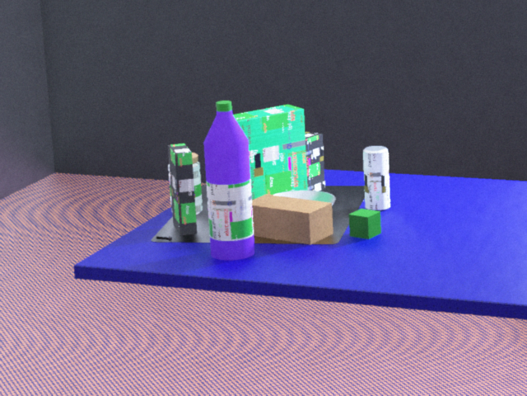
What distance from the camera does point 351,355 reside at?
18.592ft

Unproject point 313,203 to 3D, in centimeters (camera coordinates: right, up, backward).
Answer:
(10.2, -1.1, -371.9)

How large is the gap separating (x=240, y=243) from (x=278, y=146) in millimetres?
383

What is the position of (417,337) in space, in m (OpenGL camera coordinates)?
(0.490, -0.446, -5.786)

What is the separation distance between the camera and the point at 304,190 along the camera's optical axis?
3943 mm

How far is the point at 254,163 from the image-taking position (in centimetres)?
388.8

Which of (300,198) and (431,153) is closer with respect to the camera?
(300,198)

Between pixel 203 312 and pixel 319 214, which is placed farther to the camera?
pixel 203 312

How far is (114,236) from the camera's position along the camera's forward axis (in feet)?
23.172

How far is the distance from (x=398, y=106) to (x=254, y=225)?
362.4cm

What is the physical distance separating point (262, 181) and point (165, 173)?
394.7cm

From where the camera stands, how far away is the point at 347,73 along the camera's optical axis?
7.349 m

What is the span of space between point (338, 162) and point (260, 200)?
372.5 cm

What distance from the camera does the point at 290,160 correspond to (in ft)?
12.910

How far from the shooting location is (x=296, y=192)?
3.944 m

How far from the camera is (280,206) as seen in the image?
3.708 metres

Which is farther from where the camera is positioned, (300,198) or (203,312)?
(203,312)
